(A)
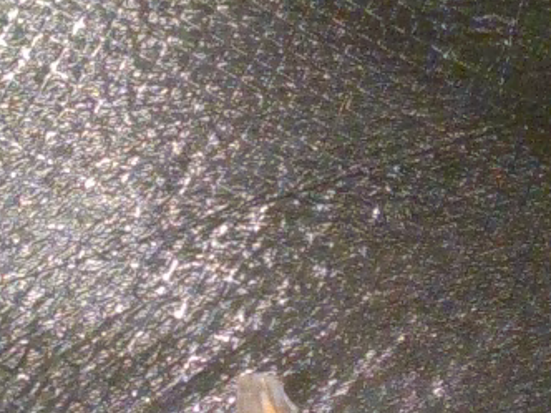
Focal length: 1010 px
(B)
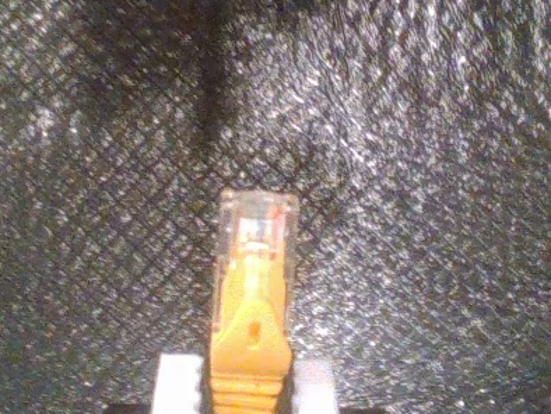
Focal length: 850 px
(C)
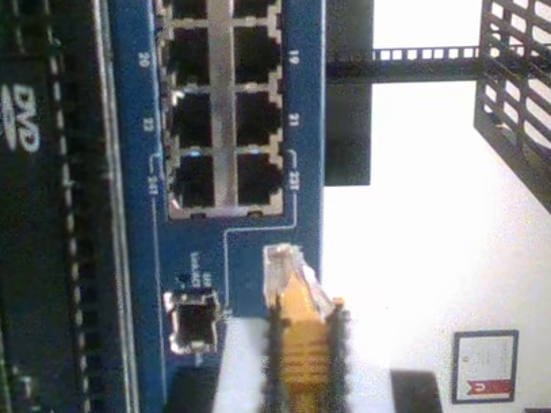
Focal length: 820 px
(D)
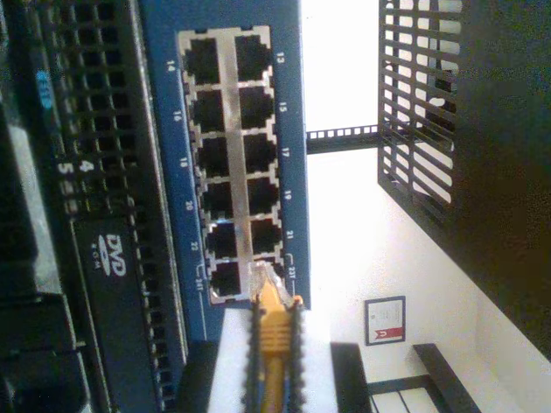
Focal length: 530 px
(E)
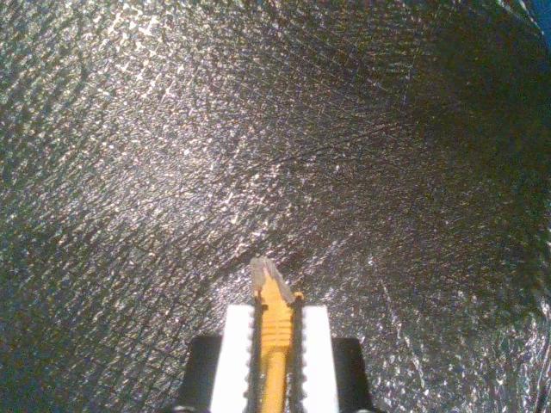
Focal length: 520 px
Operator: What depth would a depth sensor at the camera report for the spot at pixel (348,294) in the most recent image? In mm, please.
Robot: 316 millimeters.
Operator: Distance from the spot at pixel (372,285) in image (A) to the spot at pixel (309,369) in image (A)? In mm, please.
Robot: 35 millimeters.
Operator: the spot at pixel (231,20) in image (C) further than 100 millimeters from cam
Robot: Yep.
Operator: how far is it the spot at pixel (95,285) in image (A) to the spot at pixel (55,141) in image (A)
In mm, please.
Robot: 47 millimeters.
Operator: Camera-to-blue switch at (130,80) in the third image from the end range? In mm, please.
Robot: 171 millimeters.
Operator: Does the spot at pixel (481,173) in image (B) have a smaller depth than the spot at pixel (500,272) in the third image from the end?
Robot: Yep.
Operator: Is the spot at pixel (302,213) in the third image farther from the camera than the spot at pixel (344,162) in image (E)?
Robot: Nope.
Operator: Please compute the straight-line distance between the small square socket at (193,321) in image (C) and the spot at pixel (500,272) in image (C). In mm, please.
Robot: 3969 millimeters.
